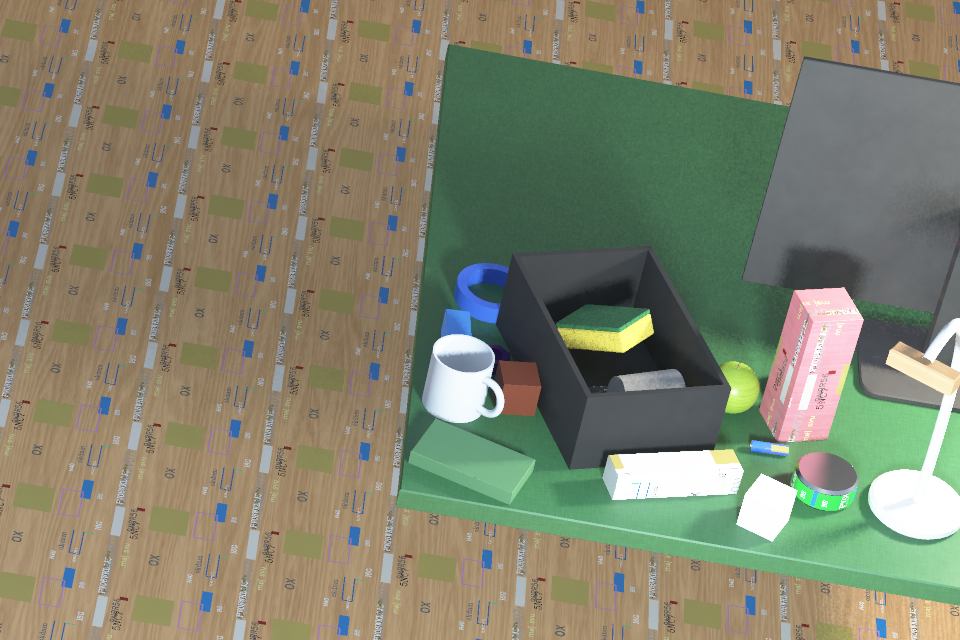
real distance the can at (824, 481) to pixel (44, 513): 4.6 ft.
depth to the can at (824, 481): 16.5 ft.
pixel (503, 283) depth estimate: 17.3 ft.
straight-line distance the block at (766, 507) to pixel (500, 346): 1.5 ft.
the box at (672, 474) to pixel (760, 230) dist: 1.3 ft.
